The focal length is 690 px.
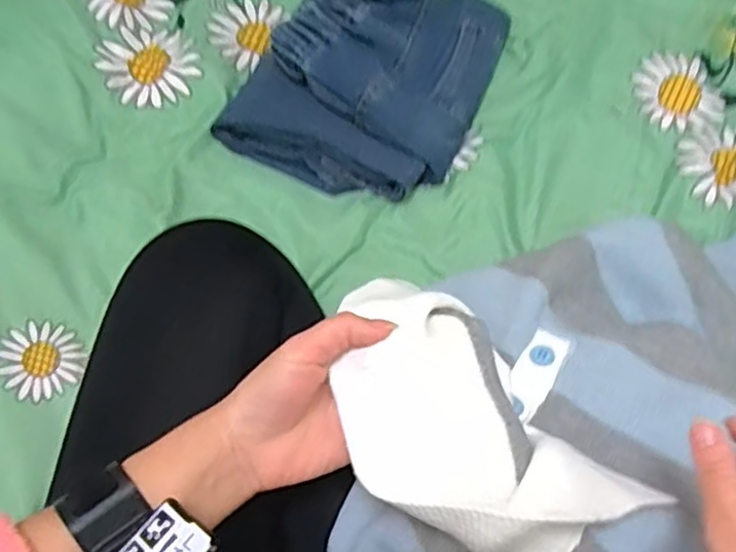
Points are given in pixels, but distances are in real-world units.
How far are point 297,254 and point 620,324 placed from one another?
0.908 feet

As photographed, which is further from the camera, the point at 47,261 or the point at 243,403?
the point at 47,261

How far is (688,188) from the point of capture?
0.64 metres

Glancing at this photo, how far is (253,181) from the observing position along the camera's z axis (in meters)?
0.65

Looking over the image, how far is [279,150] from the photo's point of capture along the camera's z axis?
667 mm

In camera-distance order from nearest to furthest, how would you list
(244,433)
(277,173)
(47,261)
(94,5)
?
1. (244,433)
2. (47,261)
3. (277,173)
4. (94,5)

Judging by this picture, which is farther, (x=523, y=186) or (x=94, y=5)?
(x=94, y=5)

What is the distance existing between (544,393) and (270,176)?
0.33 m

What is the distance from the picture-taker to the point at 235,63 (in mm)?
716

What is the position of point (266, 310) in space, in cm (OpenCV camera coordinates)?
(-6.9, 2.5, 48.1)

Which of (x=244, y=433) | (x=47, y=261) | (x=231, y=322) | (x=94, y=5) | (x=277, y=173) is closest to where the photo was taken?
(x=244, y=433)

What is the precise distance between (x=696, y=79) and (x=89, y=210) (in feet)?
1.99

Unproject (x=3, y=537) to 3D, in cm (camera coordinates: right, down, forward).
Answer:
(-16.9, 12.2, 32.7)

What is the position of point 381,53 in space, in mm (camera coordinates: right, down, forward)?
(15, -218, 685)

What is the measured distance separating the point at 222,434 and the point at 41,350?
10.42 inches

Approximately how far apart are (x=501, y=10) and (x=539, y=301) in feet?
1.25

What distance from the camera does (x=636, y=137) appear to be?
0.68m

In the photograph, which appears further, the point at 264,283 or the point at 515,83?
the point at 515,83

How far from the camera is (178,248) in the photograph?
49.7 cm

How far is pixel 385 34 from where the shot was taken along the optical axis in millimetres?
692

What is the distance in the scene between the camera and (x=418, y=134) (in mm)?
653

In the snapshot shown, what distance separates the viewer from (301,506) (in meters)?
0.44

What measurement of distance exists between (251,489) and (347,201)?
1.060 feet
